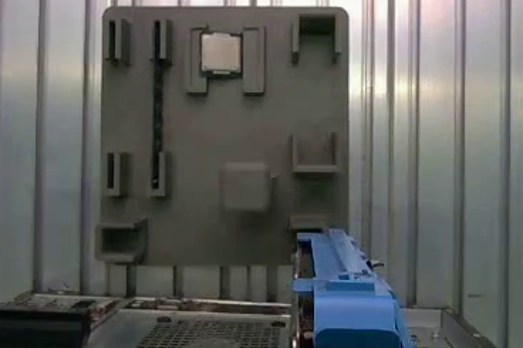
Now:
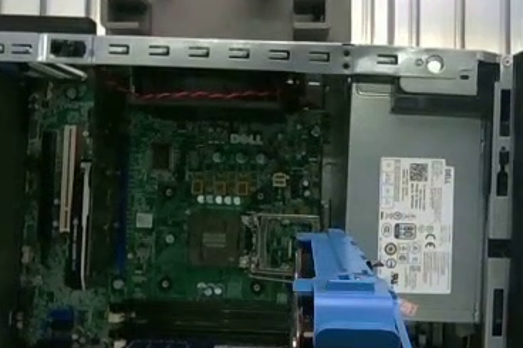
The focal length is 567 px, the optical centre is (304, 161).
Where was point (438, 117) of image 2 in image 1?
out of view
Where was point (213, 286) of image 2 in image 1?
out of view
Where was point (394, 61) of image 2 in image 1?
out of view
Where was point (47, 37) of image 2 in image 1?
out of view
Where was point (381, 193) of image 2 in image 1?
out of view
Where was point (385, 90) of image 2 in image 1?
out of view
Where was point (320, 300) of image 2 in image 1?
on the gripper
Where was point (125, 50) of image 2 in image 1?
out of view
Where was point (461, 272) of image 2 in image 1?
out of view
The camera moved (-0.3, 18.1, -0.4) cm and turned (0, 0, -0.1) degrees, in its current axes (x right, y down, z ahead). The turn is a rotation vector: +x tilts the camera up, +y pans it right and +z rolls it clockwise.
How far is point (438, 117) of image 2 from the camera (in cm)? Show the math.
Match in image 1: out of view, so can't triangulate
Estimated depth ≈ 32.6 cm
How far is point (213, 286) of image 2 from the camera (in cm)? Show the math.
Match in image 1: out of view, so can't triangulate
Estimated depth ≈ 46.0 cm
